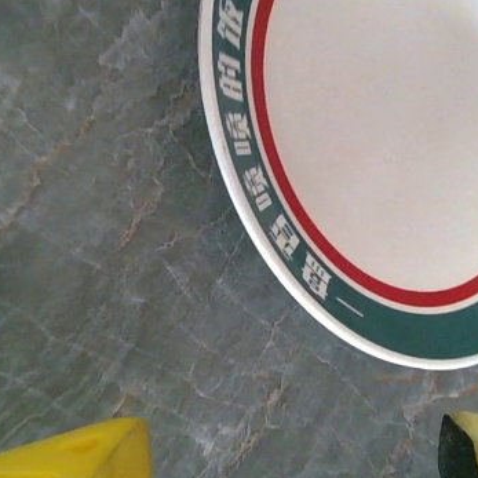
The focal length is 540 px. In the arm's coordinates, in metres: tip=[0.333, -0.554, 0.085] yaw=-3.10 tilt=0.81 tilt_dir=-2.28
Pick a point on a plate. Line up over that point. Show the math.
Plate: at (391, 75)
Spot straight below the gripper: (164, 395)
Error right in the picture ≈ 0.079 m
Error up in the picture ≈ 0.103 m
Picture right, in the arm's axes = (cos(yaw), sin(yaw)) = (cos(-3.10), sin(-3.10)) = (-0.999, -0.042)
Picture up, in the arm's axes = (-sin(yaw), cos(yaw)) = (0.042, -0.999)
Move = error right × picture right + error up × picture up = 0.079 × (-0.999, -0.042) + 0.103 × (0.042, -0.999) = (-0.075, -0.106) m
New position = tip + move = (0.333, -0.554) + (-0.075, -0.106) = (0.258, -0.660) m
Distance to move = √((-0.075)² + (-0.106)²) = 0.130 m
Lined up before moving (within 0.02 m)? 0.130 ≥ 0.02, so no
